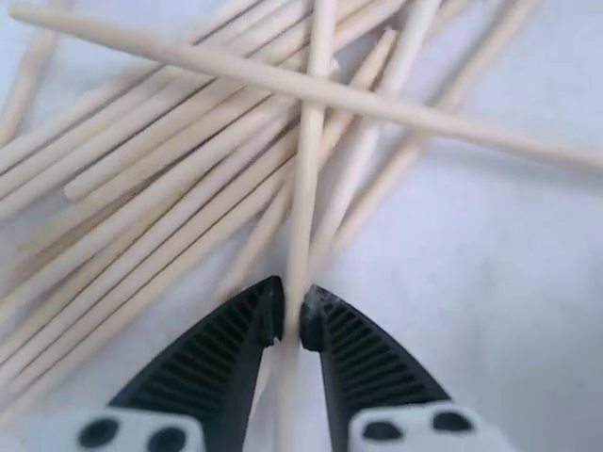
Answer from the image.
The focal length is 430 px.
What's the length of the vector from the single wooden chopstick located at (304, 207) to the spot at pixel (295, 126)?
Answer: 0.028 metres
Does the single wooden chopstick located at (304, 207) fall at a range of less than 0.068 metres from the camera?
Answer: no
From this vantage point, how far off is the spot at pixel (294, 98)?
Answer: 0.132 metres
